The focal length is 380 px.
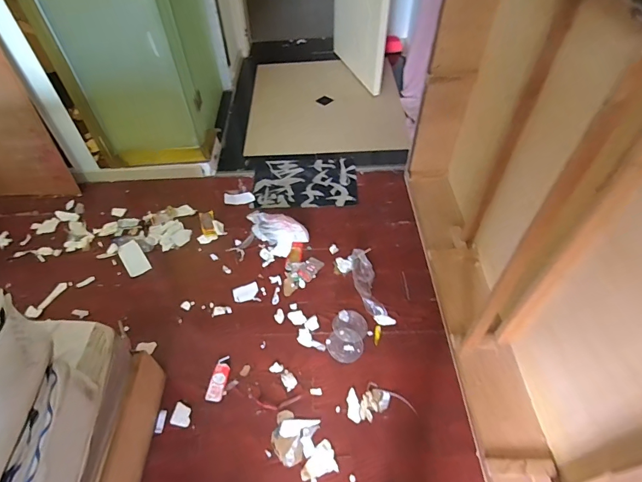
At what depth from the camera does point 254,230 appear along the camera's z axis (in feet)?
6.010

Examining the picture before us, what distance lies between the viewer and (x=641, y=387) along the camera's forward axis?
89.3cm

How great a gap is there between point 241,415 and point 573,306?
3.581 feet

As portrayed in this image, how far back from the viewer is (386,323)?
153.9cm

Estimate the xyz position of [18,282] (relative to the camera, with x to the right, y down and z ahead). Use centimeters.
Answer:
(-138.9, 19.0, 166.0)

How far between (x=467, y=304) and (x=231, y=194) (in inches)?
49.67

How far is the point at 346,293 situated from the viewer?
5.292 ft

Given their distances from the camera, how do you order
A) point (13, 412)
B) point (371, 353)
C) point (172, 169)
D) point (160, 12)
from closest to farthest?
point (13, 412) → point (371, 353) → point (160, 12) → point (172, 169)

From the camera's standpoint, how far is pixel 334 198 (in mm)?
2027

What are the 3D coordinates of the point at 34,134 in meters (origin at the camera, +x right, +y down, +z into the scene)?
(-1.545, -0.573, 1.956)

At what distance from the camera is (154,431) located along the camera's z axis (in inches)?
50.61

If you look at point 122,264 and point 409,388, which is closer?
point 409,388

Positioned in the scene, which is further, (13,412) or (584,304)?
(584,304)

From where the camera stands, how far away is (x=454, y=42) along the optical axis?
5.215 feet

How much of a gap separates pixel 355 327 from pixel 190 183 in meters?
1.236

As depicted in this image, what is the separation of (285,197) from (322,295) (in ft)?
2.106

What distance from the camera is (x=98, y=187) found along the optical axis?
2078 millimetres

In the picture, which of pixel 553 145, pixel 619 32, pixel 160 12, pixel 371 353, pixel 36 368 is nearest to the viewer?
pixel 36 368

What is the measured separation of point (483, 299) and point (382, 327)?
400 mm

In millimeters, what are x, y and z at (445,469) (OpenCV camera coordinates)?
(381, 707, 1225)

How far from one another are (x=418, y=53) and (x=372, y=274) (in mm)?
1506

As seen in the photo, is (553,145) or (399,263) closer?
(553,145)

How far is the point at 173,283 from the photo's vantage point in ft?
5.505
